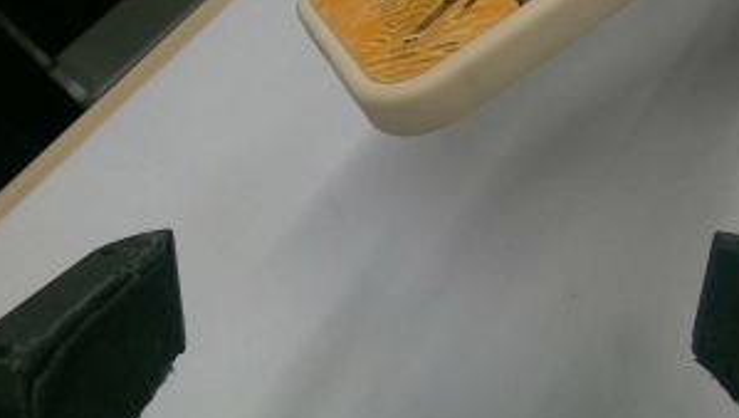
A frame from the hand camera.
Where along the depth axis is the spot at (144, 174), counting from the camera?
30.8 cm

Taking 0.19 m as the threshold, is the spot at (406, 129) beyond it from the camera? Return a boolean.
False

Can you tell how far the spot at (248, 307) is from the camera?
21.1 cm

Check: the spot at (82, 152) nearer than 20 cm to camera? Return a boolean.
False

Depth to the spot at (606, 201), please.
17.4 cm

